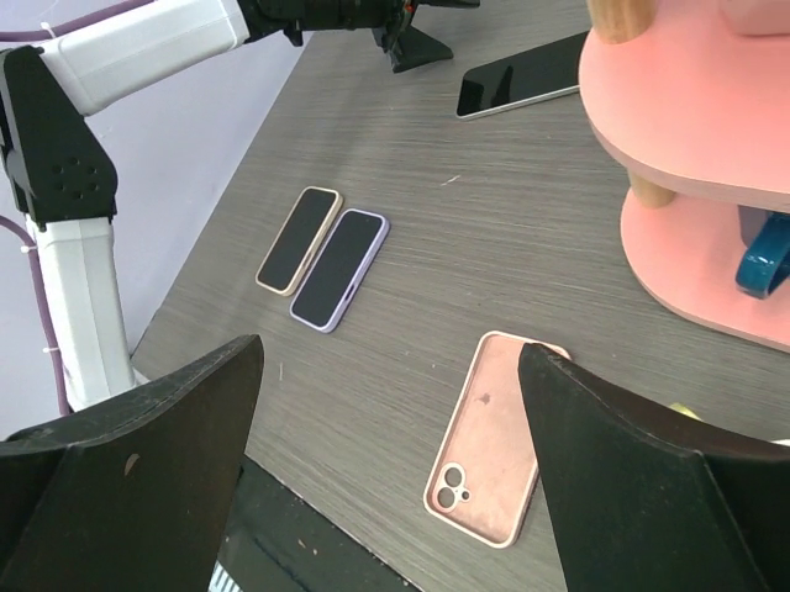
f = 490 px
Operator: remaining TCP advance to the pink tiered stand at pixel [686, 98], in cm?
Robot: 13.0 cm or so.
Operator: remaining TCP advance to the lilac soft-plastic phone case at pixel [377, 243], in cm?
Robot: 31.9 cm or so.
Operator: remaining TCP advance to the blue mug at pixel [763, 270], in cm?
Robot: 8.1 cm or so.
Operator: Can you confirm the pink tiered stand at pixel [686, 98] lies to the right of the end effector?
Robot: yes
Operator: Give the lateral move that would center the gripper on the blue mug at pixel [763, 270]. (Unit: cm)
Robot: 18.5 cm right, more or less.
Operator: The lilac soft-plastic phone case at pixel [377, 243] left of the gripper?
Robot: yes
